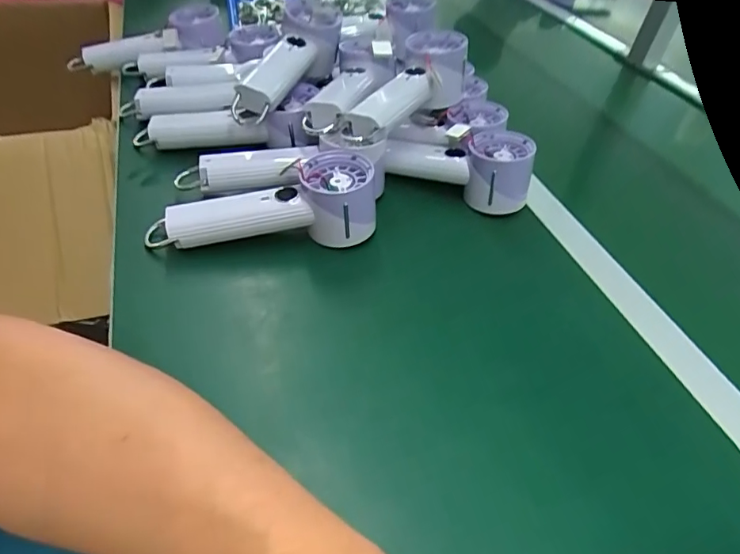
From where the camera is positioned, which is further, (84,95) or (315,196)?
(84,95)

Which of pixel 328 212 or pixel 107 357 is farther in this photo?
pixel 328 212

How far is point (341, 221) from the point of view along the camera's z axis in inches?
16.63

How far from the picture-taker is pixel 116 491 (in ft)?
0.735

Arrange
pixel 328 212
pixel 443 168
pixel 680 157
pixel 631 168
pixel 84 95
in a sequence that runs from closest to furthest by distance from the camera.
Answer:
pixel 328 212 → pixel 443 168 → pixel 84 95 → pixel 631 168 → pixel 680 157

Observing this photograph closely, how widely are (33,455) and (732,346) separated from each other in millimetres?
1225

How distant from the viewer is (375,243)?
45.2 cm

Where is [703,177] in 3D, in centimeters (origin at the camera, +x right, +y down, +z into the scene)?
(104.1, -31.0, 158.7)

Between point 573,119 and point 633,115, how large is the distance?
0.179m

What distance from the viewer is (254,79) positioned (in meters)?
0.532

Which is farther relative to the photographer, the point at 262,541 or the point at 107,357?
the point at 107,357

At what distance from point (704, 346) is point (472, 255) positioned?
0.898 metres

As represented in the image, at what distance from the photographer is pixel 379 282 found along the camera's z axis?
1.410ft

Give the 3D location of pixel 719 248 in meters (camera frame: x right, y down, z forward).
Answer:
(0.708, -0.057, 1.030)

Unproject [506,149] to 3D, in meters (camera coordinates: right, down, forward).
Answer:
(0.132, -0.123, 0.491)

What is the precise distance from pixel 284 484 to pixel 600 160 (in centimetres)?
101.8

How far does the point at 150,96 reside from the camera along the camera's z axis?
54.6 centimetres

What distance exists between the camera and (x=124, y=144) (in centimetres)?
53.7

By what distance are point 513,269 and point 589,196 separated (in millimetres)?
728

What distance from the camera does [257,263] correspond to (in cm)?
43.5

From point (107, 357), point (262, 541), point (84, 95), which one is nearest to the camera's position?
point (262, 541)

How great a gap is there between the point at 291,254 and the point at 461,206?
7.15 inches

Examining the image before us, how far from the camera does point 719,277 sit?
1044 mm
